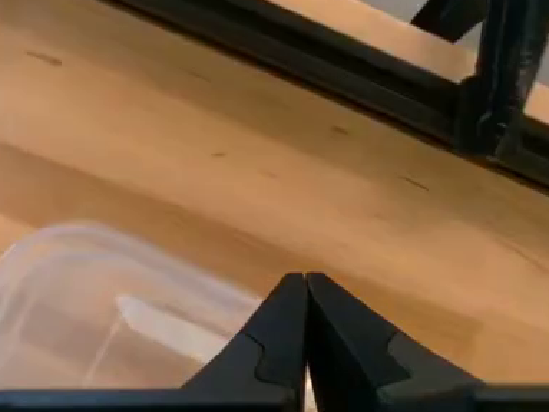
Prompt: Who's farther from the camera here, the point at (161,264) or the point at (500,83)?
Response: the point at (161,264)

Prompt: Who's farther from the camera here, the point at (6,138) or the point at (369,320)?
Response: the point at (6,138)

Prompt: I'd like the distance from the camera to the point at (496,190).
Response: 0.207 m

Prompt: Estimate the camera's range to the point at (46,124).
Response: 0.191 m

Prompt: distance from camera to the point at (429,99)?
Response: 0.199 m

